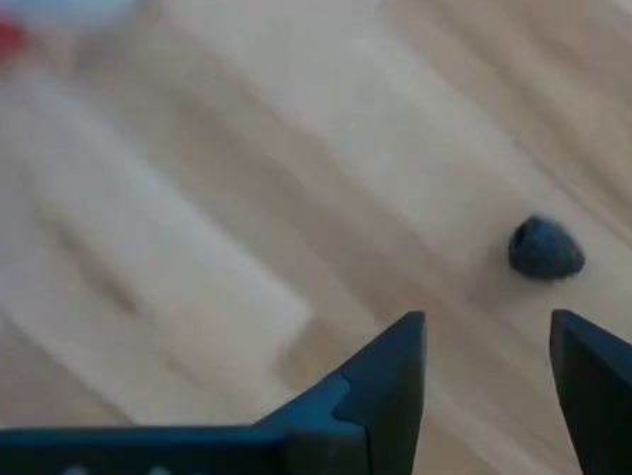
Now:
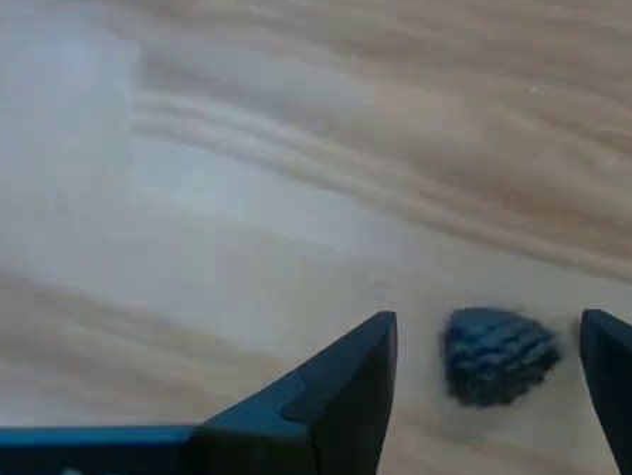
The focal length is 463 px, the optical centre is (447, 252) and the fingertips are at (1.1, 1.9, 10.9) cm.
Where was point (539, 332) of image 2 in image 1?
[573, 246]
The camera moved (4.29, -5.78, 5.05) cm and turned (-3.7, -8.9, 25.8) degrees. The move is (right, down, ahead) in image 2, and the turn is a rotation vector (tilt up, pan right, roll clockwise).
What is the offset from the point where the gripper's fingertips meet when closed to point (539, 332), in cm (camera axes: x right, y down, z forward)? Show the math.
In image 1: (573, 246)
Lens distortion: small
With the camera's turn undone = (573, 246) rotated by (3.7, 8.9, -25.8) degrees = (630, 142)
Disparity in y = 142 - 332 = -190 px
Pixels from centre = 142 - 252 = -110 px
Depth = (focal length * move down - pixels from centre * move ahead) / disparity = (463 * (-5.78) - (-110) * 5.05) / (-190) = (-2676.14 - (-555.5)) / (-190) = -2120.64 / (-190) = 11.2 cm
Right of the camera = (x - centre x) * depth / focal length = (539 - 447) * 11.2 / 463 = 2.2 cm
Down from the camera = (y - centre y) * depth / focal length = (332 - 252) * 11.2 / 463 = 1.9 cm
Offset = (right, down, depth) - fingertips = (2.2, 1.9, 11.2) - (1.1, 1.9, 10.9) = (1.1, 0.0, 0.3) cm
Is that point where the fingertips would close? yes
